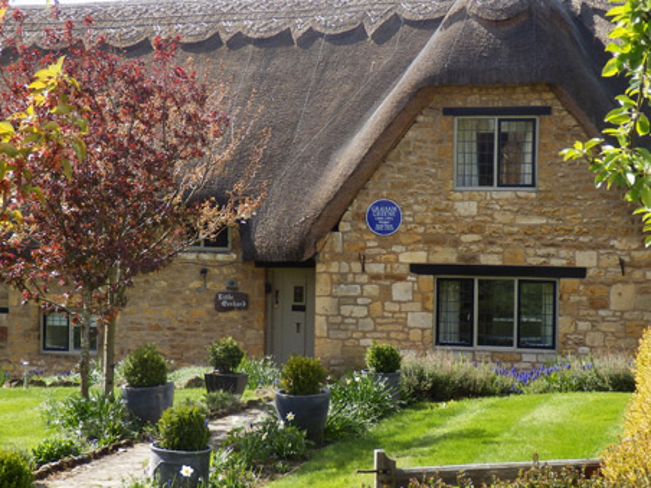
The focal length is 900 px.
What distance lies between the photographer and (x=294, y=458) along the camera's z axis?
9586 mm

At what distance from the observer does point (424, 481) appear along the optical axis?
19.3 feet

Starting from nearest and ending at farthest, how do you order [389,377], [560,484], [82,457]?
[560,484], [82,457], [389,377]

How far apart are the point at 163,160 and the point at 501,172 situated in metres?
6.03

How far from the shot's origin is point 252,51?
18.2 metres

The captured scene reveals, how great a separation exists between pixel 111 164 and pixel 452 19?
6.91 metres

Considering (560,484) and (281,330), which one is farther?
(281,330)

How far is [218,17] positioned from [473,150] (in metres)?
7.18

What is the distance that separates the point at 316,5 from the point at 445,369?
29.2 feet

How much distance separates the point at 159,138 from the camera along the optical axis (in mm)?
13041

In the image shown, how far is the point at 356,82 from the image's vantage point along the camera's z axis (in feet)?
54.8

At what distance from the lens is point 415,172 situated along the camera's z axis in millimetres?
14470

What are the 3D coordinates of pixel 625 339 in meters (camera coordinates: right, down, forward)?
(4.59, 1.45, 13.86)

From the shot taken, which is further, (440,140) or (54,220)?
(440,140)

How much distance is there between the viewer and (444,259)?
1438cm

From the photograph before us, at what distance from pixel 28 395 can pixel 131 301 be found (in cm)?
318

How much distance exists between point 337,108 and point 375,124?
2123 mm

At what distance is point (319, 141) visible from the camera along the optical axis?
629 inches

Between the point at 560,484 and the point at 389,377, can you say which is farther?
the point at 389,377

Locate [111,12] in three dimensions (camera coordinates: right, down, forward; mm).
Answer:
(-4716, -5112, 19837)

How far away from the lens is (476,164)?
14463 mm

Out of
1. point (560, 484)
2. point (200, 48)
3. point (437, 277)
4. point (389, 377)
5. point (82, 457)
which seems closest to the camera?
point (560, 484)

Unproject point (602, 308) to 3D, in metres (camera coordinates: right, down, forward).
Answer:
(4.26, 1.00, 13.92)
